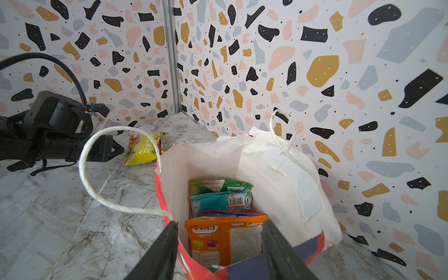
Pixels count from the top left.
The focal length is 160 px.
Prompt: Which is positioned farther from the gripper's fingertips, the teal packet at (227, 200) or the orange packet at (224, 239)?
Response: teal packet

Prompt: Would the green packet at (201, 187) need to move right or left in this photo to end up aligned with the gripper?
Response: right

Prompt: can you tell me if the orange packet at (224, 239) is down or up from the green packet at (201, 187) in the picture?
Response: down

